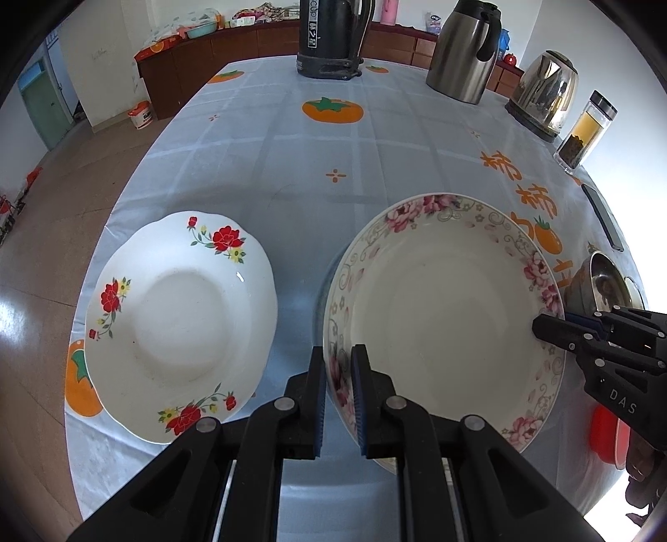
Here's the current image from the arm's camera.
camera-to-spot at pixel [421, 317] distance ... 0.151 metres
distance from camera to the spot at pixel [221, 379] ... 0.150 metres
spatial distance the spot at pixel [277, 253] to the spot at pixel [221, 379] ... 0.108 metres
